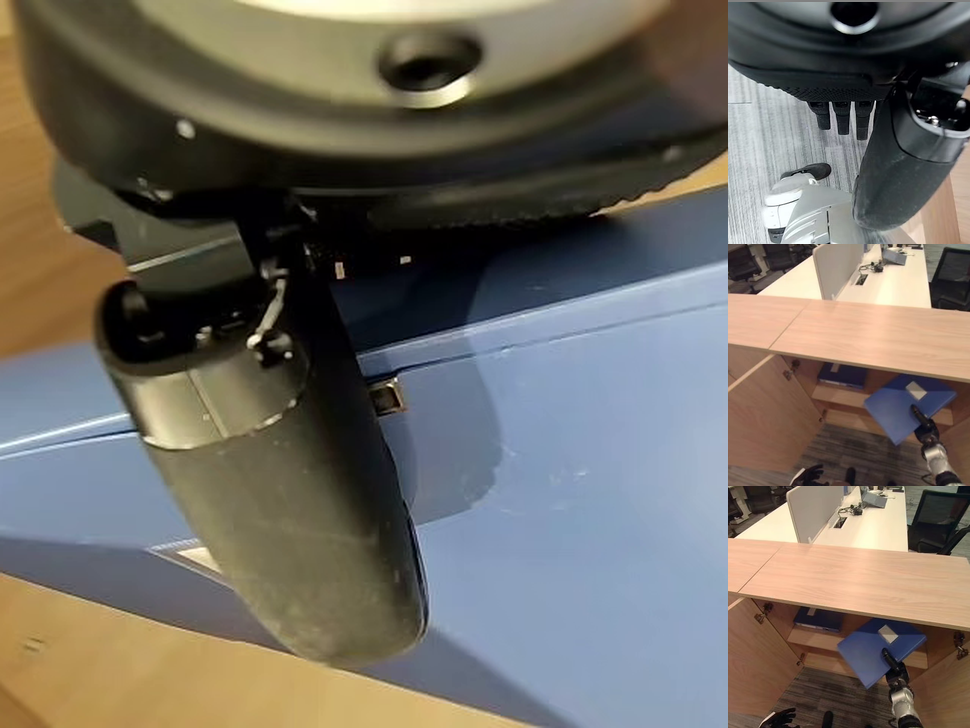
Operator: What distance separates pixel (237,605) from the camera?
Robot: about 5.8 inches
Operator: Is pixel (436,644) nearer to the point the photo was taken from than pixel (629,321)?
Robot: no
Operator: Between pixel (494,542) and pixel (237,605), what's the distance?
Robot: about 3.4 inches
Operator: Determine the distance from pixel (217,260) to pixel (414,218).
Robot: about 1.1 inches
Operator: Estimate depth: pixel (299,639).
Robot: about 3.3 inches
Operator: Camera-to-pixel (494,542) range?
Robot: about 4.6 inches
